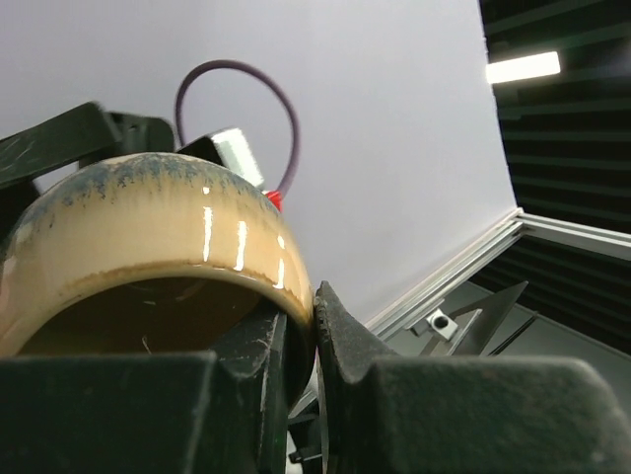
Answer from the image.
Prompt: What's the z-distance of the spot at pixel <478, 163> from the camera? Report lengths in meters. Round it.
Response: 0.74 meters

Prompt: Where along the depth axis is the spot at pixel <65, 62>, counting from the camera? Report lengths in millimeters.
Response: 473 millimeters

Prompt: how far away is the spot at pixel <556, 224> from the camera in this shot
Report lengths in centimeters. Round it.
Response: 72 centimeters

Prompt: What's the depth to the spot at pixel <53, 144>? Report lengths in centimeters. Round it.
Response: 19 centimeters

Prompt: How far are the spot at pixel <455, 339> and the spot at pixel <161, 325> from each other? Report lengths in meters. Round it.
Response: 0.67 meters

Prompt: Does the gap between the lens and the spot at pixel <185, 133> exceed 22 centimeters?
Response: Yes

